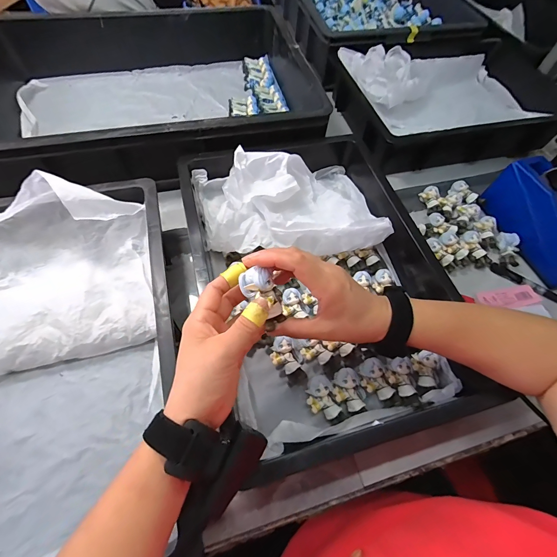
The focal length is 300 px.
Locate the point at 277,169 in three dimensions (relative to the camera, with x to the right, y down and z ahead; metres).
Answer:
(-0.002, -0.167, 0.458)

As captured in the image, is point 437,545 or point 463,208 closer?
point 437,545

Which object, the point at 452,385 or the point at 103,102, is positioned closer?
the point at 452,385

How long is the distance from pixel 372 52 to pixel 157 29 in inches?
17.81

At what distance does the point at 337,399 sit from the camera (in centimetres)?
36.0

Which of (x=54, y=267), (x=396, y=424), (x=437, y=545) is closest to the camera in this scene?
(x=437, y=545)

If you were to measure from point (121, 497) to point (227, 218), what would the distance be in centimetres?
31.9

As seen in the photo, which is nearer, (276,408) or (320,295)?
(320,295)

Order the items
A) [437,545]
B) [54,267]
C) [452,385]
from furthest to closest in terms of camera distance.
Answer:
[54,267] → [452,385] → [437,545]

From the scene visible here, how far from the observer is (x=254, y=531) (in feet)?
1.070

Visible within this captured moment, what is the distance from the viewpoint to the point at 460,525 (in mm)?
226

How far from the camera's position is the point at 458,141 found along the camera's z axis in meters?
0.511

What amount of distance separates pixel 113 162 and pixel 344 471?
538 millimetres

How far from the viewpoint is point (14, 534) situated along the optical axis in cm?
30.4

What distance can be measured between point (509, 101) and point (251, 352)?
2.371ft

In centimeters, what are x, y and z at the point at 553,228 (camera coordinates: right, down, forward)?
(39.2, -7.2, 42.7)

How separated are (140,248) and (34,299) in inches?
5.47

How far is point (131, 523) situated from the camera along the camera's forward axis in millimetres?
195

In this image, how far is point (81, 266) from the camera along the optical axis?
41.1 centimetres

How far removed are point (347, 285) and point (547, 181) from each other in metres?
0.389

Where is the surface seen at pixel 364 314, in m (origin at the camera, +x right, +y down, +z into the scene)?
(0.080, 0.034, 0.278)

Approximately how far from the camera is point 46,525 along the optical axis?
308 mm

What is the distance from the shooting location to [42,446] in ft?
1.100
